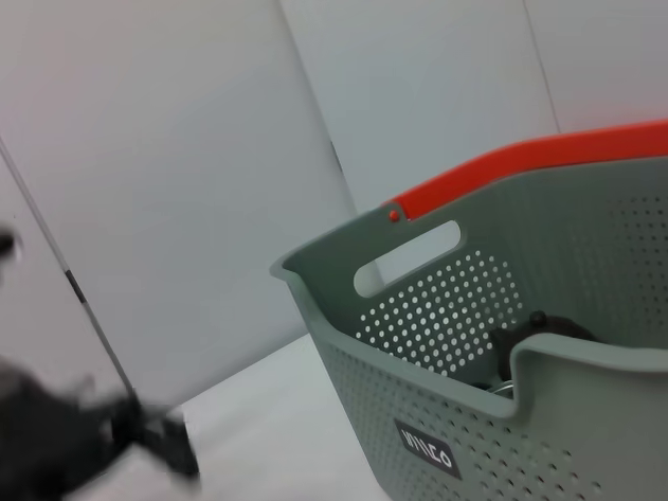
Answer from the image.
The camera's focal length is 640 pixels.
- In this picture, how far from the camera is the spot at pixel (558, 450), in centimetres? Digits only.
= 24.5
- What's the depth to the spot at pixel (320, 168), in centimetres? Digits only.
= 89.7
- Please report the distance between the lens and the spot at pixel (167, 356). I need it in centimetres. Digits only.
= 85.4
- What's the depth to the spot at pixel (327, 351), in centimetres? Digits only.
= 43.6
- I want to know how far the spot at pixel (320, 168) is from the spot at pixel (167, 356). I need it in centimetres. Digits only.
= 32.7
